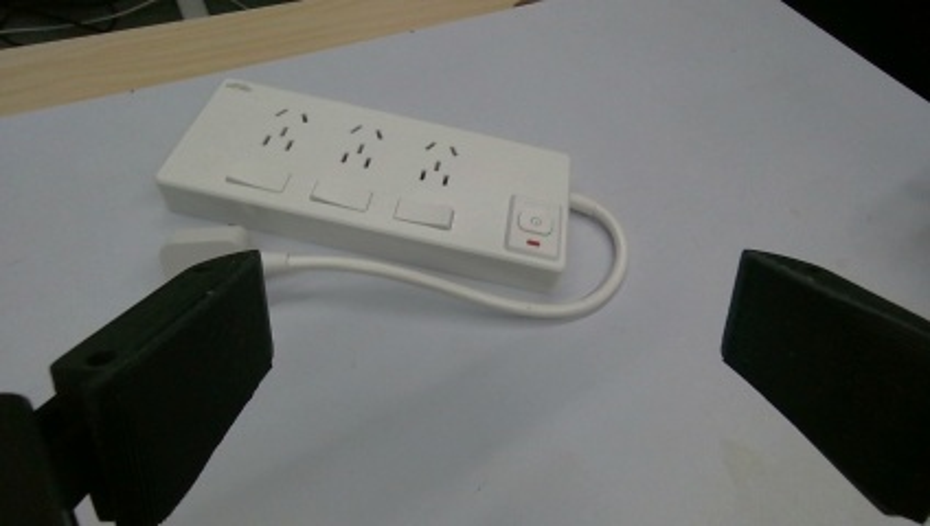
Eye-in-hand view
- Give the horizontal direction the white power strip has to move in to be centred in the image.
- right
- The spot occupied by the white power strip near column 292, row 165 is where the switch near column 428, row 213 needs to end up; what move in the camera's left/right, up/down and forward/back directions gets it there?
- 73 mm left, 26 mm up and 6 mm forward
